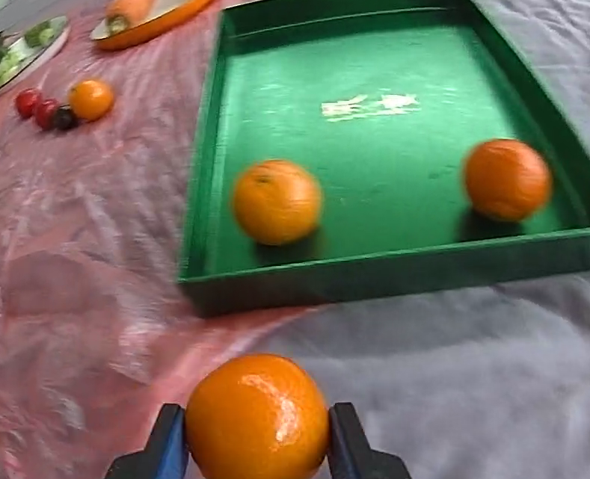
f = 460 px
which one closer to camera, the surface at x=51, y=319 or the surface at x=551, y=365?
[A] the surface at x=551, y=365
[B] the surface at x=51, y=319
A
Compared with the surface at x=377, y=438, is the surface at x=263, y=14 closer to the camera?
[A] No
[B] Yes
A
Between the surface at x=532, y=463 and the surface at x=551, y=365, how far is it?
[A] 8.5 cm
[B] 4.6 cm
B
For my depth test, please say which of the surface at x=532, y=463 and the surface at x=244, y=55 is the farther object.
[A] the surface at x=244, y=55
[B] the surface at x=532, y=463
A
